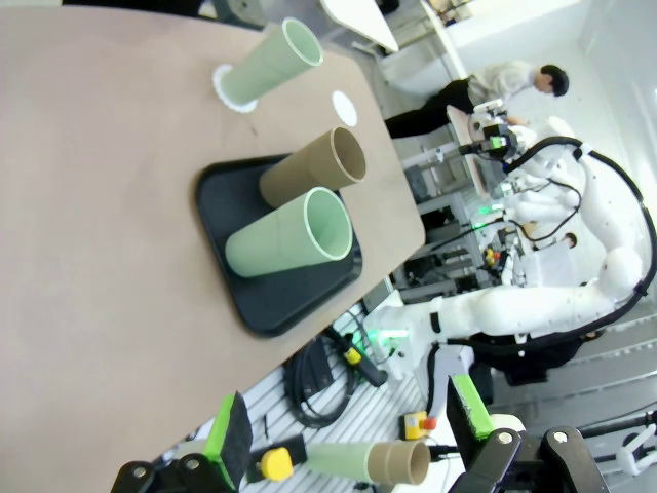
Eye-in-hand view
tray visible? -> Yep
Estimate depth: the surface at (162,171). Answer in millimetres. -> 447 millimeters
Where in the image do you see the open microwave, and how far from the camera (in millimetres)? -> I can't find the open microwave in this picture.
